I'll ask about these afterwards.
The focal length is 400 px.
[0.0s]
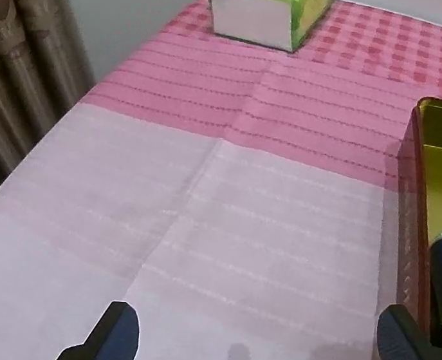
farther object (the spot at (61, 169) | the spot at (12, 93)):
spot at (12, 93)
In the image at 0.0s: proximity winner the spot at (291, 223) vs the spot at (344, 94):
spot at (291, 223)
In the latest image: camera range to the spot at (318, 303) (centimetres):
21.2
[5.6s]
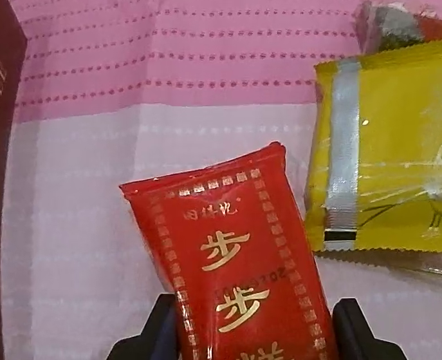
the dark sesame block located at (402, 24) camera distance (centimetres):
16.3
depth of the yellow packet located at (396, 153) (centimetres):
14.0
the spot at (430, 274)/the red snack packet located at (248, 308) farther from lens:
spot at (430, 274)
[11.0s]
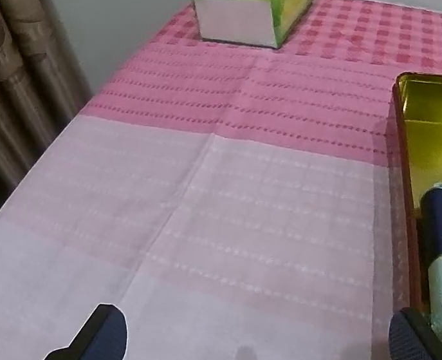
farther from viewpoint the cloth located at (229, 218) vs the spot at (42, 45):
spot at (42, 45)
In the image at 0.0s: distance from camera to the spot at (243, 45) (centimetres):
39.2
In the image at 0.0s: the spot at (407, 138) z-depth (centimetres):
25.0
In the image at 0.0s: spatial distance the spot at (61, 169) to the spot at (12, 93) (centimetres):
52.5
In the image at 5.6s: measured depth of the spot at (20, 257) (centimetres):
15.7
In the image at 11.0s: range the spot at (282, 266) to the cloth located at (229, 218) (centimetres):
5.1
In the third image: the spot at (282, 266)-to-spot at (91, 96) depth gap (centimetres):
63.8
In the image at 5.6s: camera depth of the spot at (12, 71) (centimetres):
20.5
